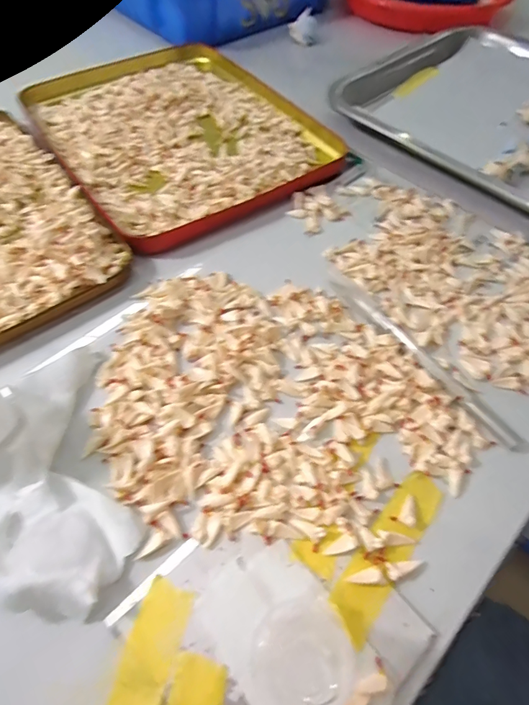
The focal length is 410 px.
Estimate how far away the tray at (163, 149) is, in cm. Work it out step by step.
Endpoints: (20, 92), (345, 156)
True span: about 28.9 cm
Span in pixels = sqrt((345 - 20)^2 + (156 - 92)^2) = 331 px
Depth = focal length * true span / span in pixels = 410 * 28.9 / 331 = 35.8 cm
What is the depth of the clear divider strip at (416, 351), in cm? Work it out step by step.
Endpoints: (328, 273), (522, 450)
True span: about 15.2 cm
Span in pixels = sqrt((522 - 328)^2 + (450 - 273)^2) = 263 px
Depth = focal length * true span / span in pixels = 410 * 15.2 / 263 = 23.7 cm
